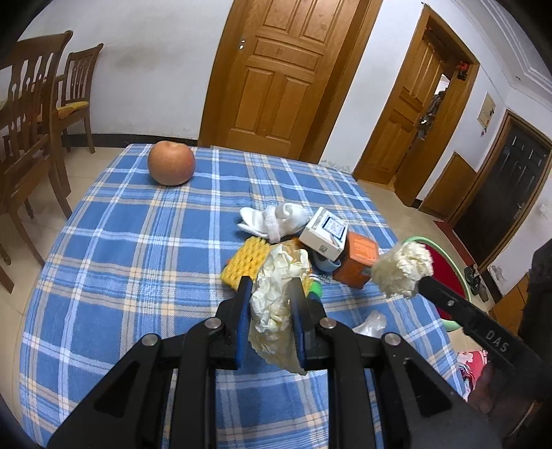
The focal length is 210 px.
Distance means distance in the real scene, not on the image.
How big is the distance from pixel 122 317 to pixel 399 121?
2.451 metres

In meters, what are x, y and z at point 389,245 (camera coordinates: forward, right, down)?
(0.341, 0.209, 0.030)

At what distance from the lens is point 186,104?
1235mm

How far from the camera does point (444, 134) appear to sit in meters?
1.514

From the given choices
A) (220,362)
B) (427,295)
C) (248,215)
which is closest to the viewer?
(220,362)

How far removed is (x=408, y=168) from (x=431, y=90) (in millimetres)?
1041

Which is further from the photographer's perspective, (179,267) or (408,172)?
(408,172)

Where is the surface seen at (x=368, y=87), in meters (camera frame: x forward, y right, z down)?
(1.234, 0.722, -1.076)

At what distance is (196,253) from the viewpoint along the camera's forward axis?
8.78 inches

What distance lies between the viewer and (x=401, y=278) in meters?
0.157

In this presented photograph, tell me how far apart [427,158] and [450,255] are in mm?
1080

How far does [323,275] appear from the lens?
0.251m

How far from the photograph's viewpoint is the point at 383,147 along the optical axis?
6.349ft

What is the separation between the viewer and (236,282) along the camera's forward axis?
178 millimetres

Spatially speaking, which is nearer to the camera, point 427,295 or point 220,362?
point 220,362

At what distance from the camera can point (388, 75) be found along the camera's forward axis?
3.757 ft

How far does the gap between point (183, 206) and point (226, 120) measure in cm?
159.2

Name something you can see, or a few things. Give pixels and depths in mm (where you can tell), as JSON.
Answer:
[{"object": "round orange-brown fruit", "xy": [171, 163], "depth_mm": 264}, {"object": "yellow foam net", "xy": [246, 263]}, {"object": "blue plaid tablecloth", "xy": [104, 249], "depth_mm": 183}, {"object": "orange box", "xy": [359, 264], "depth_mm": 224}, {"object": "wooden chairs", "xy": [31, 114]}, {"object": "white carton", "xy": [324, 233], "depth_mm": 236}]
